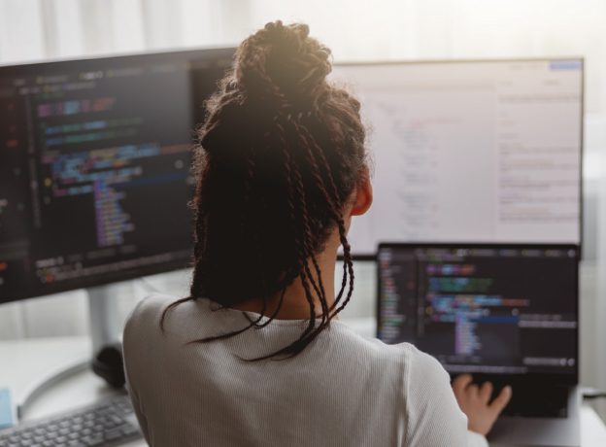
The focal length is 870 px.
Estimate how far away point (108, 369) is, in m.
1.43
